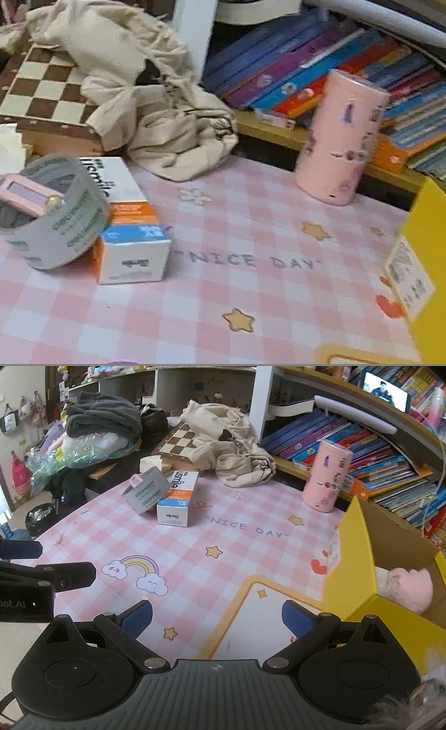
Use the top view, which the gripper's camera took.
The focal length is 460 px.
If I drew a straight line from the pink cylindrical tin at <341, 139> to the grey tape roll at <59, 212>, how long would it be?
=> about 39 cm
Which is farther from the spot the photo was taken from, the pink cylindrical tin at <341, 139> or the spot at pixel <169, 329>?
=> the pink cylindrical tin at <341, 139>
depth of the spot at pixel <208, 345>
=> about 31 cm
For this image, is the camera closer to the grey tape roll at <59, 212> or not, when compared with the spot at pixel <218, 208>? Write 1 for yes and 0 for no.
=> 1
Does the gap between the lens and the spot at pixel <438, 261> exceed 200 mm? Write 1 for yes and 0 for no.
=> 1
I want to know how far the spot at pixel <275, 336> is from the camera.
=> about 34 cm
